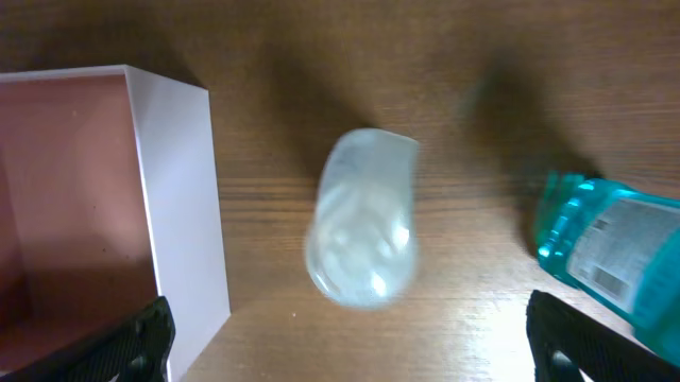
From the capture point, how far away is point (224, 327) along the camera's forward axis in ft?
0.983

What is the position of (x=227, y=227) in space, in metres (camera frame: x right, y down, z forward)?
(-0.090, 0.031, 0.285)

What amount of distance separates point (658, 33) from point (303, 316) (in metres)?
0.332

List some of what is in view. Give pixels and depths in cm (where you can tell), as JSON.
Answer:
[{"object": "teal bottle", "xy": [610, 260], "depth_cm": 19.1}, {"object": "clear spray bottle", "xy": [361, 216]}, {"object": "container", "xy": [174, 191], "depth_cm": 21.7}]

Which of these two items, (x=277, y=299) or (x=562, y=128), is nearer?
(x=562, y=128)

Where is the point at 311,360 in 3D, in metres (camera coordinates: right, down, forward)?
(-0.022, 0.147, 0.296)

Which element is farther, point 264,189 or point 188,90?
point 264,189

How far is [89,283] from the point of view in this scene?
0.304 meters

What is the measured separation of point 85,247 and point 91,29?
183 mm

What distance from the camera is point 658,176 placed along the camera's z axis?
24.7cm

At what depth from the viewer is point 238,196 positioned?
28.0cm

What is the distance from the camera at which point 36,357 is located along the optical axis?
0.251 m

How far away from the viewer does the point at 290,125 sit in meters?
0.267

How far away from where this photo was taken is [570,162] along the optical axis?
25.2 centimetres

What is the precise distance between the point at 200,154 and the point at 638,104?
0.315 m

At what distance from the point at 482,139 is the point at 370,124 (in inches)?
3.31

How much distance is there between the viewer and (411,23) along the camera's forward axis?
0.814ft

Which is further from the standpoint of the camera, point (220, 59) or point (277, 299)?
point (277, 299)
